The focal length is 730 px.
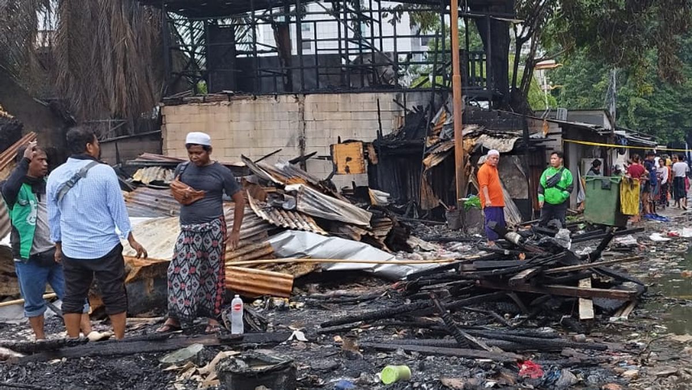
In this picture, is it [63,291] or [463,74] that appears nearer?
[63,291]

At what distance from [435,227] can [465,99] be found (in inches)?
130

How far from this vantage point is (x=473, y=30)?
37.8m

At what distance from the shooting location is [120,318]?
18.7ft

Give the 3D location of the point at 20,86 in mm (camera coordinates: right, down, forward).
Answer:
(-8726, -2891, 19641)

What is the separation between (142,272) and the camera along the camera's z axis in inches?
291

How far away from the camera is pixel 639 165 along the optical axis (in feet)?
55.6

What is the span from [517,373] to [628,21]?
55.3ft

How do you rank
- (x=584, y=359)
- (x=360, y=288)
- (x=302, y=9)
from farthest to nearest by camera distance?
(x=302, y=9) > (x=360, y=288) > (x=584, y=359)

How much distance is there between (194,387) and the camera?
489 cm

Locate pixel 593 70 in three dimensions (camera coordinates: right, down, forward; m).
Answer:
(11.92, -5.96, 35.25)

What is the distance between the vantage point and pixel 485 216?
10.5 metres

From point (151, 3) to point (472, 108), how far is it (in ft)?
28.2

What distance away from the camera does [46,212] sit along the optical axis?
20.1ft

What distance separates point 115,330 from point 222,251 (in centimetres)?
106

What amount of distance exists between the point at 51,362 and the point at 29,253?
102 centimetres

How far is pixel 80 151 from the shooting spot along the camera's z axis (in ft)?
18.3

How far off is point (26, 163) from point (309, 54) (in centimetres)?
1550

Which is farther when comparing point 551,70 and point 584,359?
point 551,70

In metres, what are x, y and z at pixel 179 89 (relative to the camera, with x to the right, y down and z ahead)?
(-5.03, -3.16, 22.06)

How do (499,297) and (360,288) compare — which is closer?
(499,297)

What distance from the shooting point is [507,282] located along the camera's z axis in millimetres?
7082

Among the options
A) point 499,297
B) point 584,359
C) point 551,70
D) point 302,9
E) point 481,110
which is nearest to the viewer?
point 584,359
